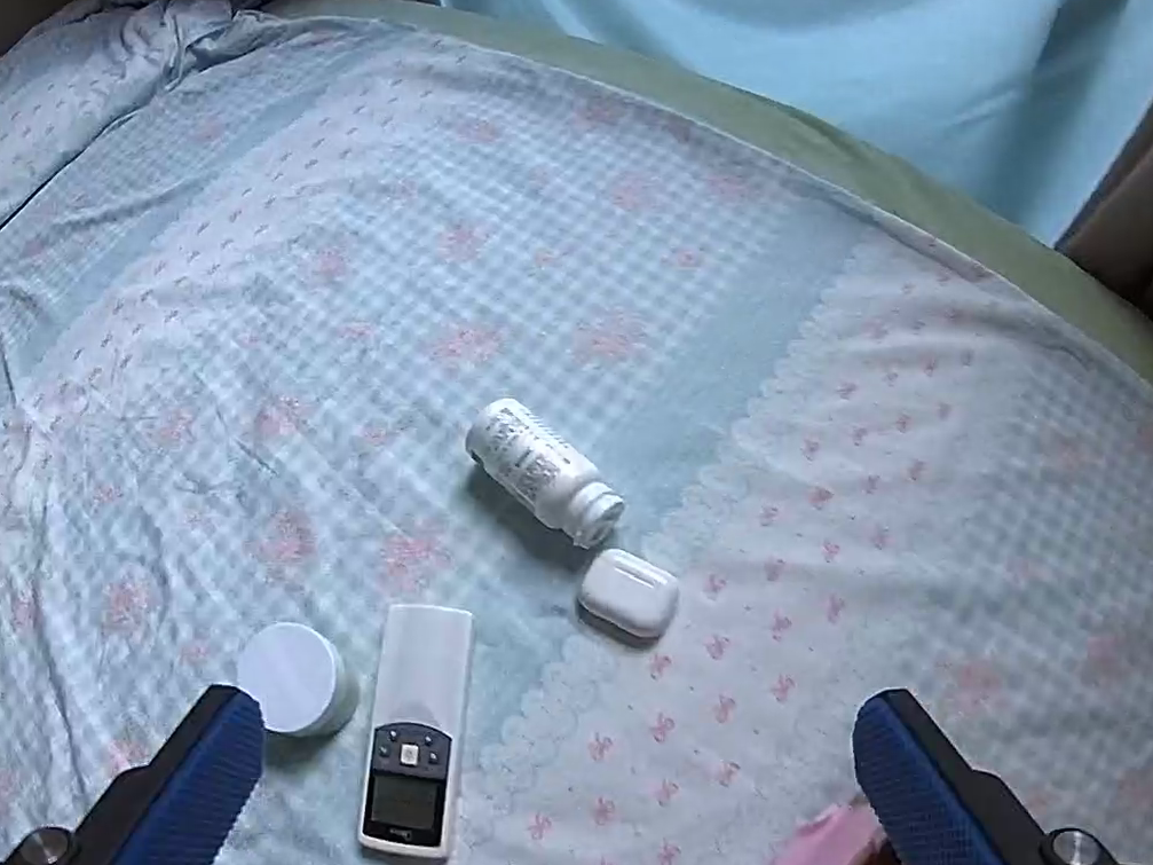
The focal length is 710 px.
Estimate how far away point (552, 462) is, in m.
0.43
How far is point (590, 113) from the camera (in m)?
0.62
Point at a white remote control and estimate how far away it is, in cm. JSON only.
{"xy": [415, 728], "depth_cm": 39.9}
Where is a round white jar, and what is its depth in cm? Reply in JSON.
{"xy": [298, 677], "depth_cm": 39.3}
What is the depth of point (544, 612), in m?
0.44
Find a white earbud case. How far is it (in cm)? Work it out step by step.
Location: (629, 594)
Opposite edges: (585, 571), (673, 615)
Apparent span = sqrt((673 - 585)**2 + (615 - 571)**2) = 98 px
True span ~ 6.0 cm
Depth = focal length * true span / apparent span = 710 * 6.0 / 98 = 43.5 cm
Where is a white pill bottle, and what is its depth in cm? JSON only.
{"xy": [542, 470], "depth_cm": 43.1}
